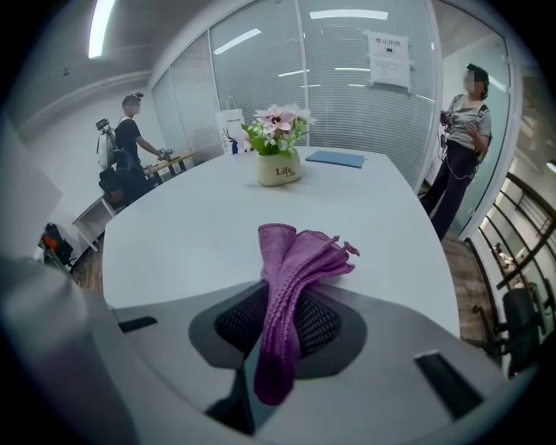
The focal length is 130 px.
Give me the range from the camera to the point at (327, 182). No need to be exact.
0.32 m

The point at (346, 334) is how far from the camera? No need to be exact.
0.04 m

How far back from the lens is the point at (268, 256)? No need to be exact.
0.10 m

